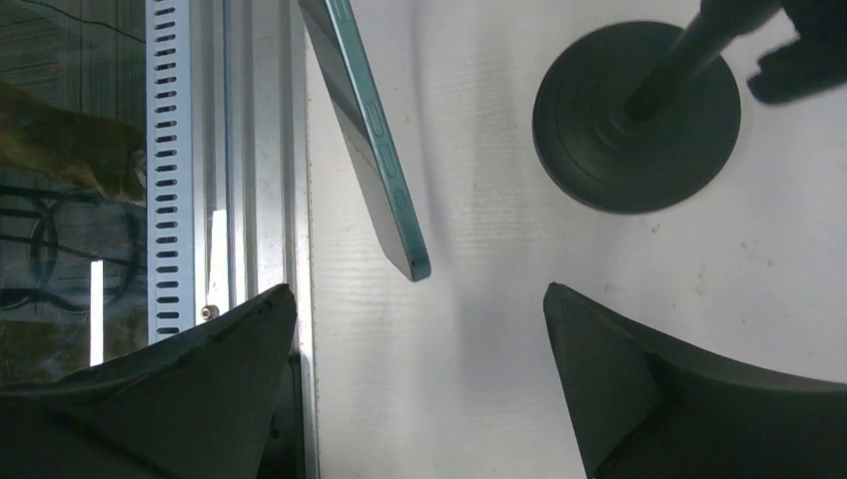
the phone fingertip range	9.0 centimetres
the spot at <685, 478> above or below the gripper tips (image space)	below
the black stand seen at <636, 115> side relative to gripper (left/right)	right
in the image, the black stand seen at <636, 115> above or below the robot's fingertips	above
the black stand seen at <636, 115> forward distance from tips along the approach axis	12.0 centimetres
